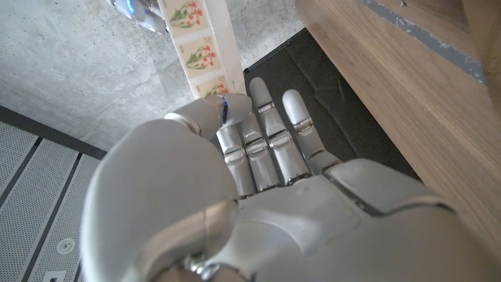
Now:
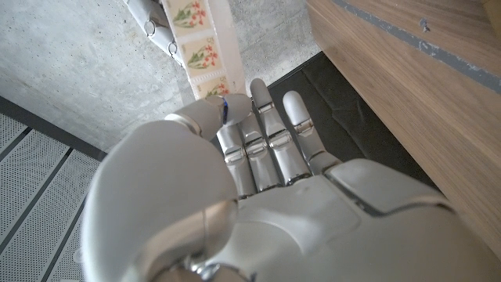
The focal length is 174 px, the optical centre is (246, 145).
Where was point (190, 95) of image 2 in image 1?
[169, 76]
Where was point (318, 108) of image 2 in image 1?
[301, 88]
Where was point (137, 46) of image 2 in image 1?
[103, 21]
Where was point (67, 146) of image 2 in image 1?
[36, 136]
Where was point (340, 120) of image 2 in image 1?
[322, 100]
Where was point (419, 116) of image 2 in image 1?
[394, 94]
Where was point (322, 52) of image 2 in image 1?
[305, 29]
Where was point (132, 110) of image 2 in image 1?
[106, 94]
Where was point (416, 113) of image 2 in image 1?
[392, 91]
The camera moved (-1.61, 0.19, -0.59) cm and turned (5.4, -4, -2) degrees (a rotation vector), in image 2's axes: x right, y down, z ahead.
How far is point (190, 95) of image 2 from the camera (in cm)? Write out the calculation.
Match in image 1: (169, 76)
Lens distortion: small, but non-square pixels can throw off triangulation
Estimated depth: about 104.2 cm
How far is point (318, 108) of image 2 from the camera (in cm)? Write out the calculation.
Match in image 1: (301, 88)
Lens distortion: small
Without the rotation = (301, 88) rotated by (-5.4, 4, 2) degrees = (315, 107)
Parallax in x = 315 - 318 = -3 px, too small to triangulate
Estimated depth: about 67.8 cm
